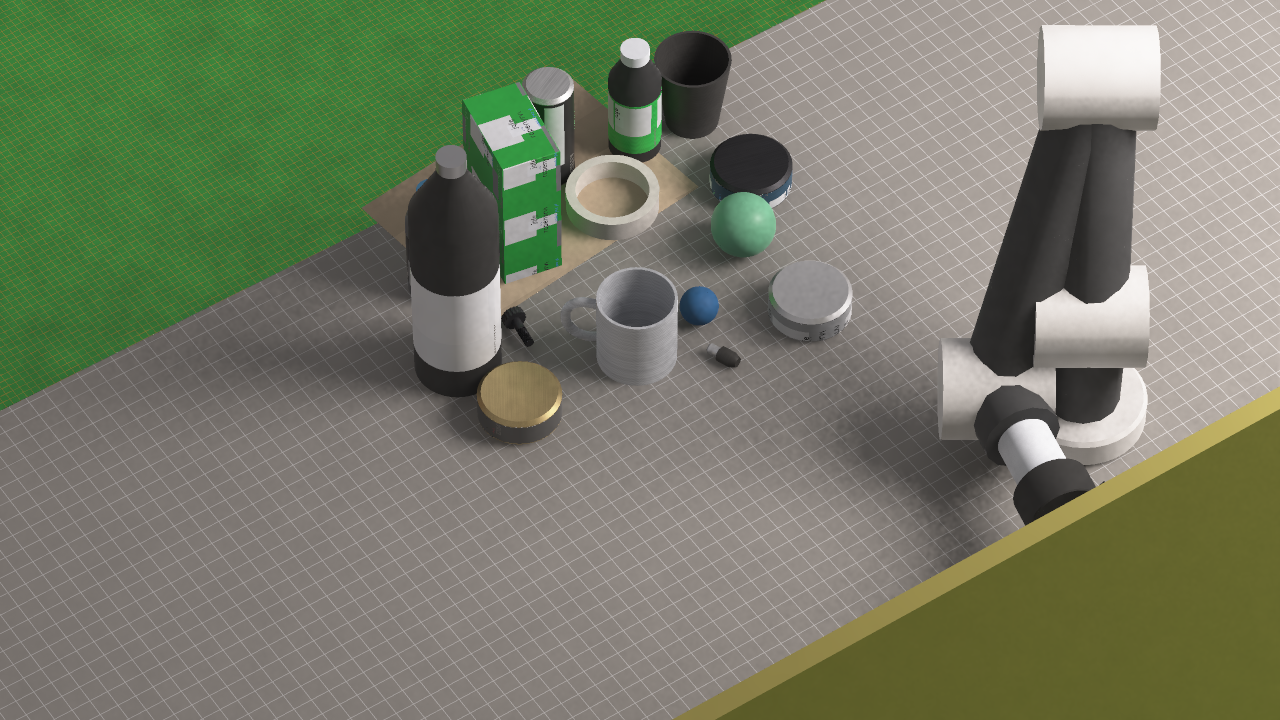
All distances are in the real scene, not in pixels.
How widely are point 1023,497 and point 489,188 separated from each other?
652mm

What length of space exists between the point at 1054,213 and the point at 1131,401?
26.5cm

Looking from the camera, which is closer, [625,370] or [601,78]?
[625,370]

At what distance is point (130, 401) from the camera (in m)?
5.47

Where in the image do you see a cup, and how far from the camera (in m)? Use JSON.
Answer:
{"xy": [693, 81], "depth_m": 5.717}

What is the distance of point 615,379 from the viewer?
5490 mm

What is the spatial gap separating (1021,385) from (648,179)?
516mm

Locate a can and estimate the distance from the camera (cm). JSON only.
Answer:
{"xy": [751, 168], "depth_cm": 562.8}

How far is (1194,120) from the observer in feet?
18.77

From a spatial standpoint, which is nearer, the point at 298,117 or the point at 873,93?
the point at 873,93

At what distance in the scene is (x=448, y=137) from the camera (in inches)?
264.23

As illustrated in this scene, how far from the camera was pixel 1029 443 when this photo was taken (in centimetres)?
529.3

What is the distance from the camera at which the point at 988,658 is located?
15.575 ft

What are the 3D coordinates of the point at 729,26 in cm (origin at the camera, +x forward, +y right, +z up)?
(683.2, 11.2, 41.6)

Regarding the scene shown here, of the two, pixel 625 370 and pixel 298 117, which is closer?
pixel 625 370

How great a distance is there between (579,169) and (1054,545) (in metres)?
1.10

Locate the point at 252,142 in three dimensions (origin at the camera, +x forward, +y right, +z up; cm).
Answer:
(670.5, -47.4, 26.6)

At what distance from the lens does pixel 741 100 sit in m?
5.74

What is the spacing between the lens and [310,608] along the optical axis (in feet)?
17.41
